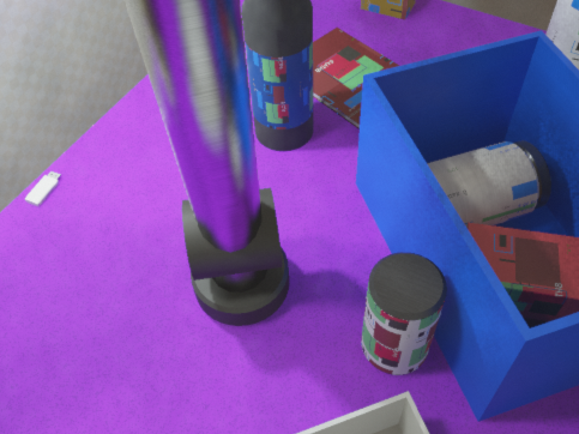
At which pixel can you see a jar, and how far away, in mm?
(495, 182), 645 mm

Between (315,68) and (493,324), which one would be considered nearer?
(493,324)

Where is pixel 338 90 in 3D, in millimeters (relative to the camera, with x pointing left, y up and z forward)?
(-66, 170, 839)

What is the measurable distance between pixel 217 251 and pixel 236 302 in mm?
83

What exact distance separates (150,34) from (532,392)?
0.454 metres

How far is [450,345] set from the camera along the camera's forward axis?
23.53 inches

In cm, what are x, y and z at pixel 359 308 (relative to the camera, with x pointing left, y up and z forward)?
(-7.2, -9.5, 65.6)

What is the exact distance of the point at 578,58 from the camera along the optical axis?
2.608 feet

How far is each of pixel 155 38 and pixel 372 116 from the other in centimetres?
34.5

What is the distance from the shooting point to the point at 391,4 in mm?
927

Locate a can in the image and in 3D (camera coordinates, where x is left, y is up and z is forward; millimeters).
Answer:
[402, 312], at (-92, -78, 517)

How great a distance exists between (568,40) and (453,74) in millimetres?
240

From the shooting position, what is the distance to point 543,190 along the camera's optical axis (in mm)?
661

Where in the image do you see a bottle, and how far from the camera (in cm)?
(278,40), 65.0 cm

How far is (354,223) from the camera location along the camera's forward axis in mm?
720

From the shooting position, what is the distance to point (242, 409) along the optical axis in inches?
23.56

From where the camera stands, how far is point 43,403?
60.9 centimetres

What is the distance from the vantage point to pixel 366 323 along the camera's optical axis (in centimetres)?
57.7
